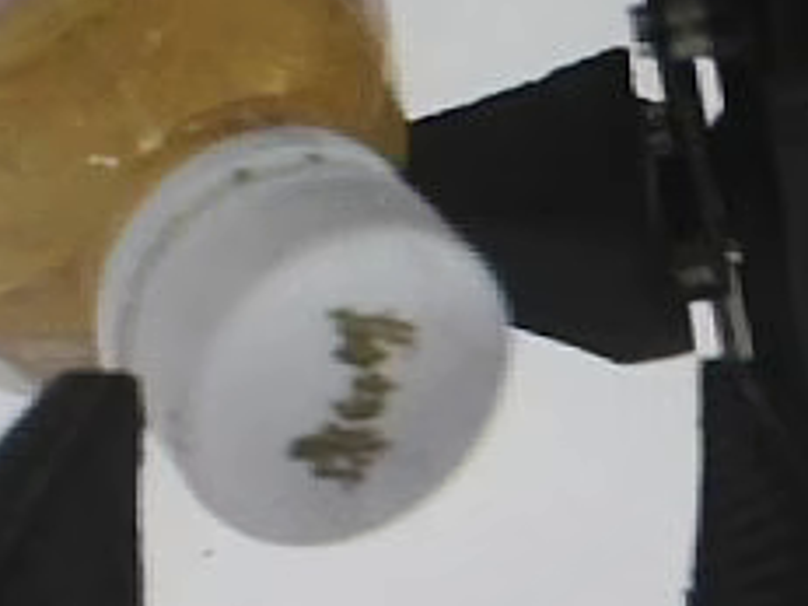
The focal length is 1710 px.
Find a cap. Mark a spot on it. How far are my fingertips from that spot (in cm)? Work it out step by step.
Where the fingertips would meet: pixel (431, 507), depth ≈ 12.1 cm
Cap: pixel (313, 334), depth ≈ 14.4 cm
Forward = object depth - fingertip depth = 14.4 - 12.1 = 2.3 cm
Right of the fingertips ≈ -1.0 cm
Down from the fingertips ≈ -1.0 cm
Distance = sqrt(forward^2 + right^2 + down^2) = sqrt(2.3^2 + (-1.0)^2 + (-1.0)^2) = 2.7 cm
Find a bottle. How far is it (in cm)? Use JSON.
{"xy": [85, 78], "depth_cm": 17.3}
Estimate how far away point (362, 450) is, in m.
0.15
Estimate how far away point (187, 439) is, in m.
0.14
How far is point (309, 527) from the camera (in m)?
0.15
